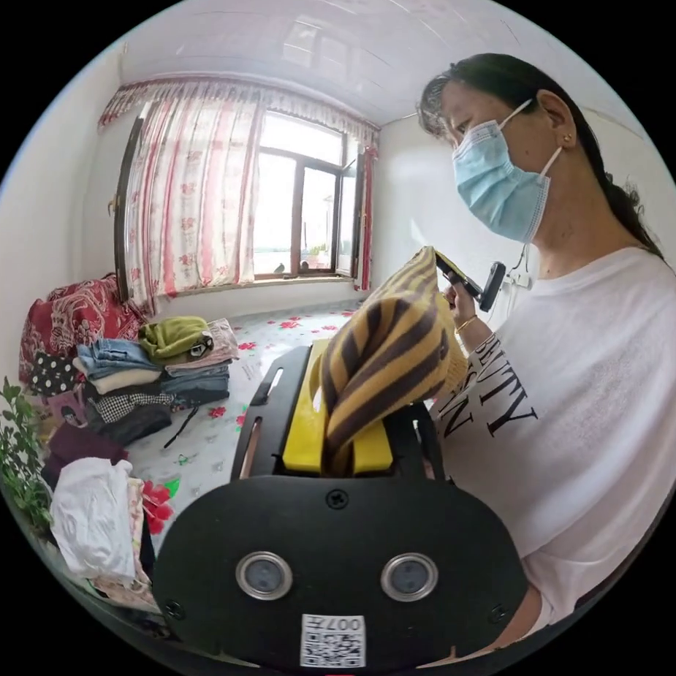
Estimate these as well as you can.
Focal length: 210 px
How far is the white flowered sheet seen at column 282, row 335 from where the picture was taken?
2.06 m
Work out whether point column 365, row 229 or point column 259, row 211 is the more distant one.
Point column 365, row 229
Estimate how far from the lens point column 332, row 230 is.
3.08 m
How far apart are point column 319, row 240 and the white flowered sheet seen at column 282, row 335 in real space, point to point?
1.82 m
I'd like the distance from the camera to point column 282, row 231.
2.58 m
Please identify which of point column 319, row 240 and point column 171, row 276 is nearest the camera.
Point column 171, row 276
